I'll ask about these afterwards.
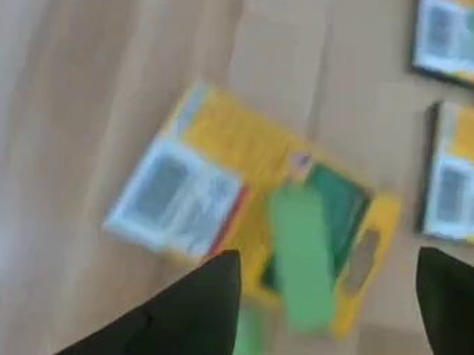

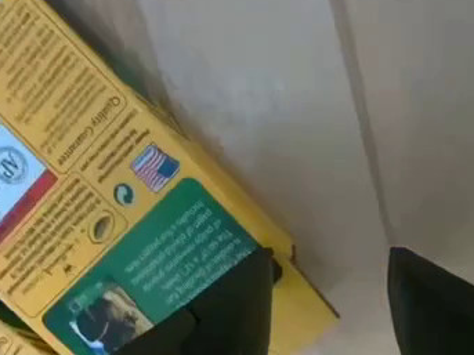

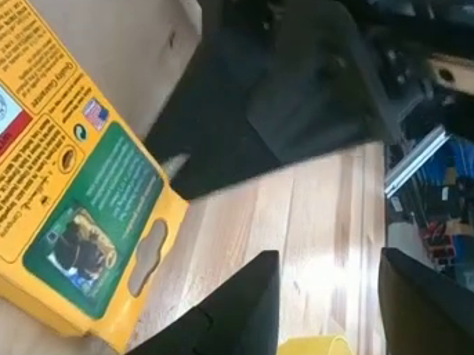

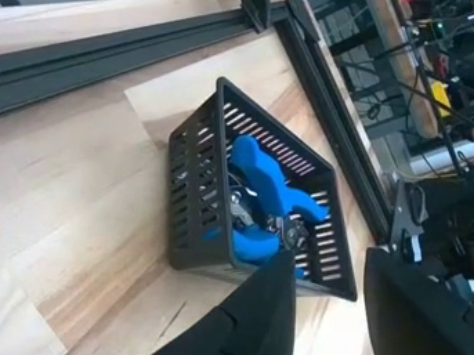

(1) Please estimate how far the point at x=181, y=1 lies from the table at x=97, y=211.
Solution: Straight line: 19.3 centimeters.
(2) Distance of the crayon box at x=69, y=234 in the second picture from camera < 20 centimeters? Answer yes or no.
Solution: yes
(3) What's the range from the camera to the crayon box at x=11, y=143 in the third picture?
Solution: Around 13.2 centimeters.
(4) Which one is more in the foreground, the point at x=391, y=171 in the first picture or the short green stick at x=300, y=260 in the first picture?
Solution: the short green stick at x=300, y=260 in the first picture
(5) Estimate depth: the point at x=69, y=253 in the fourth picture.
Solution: 20.8 centimeters.
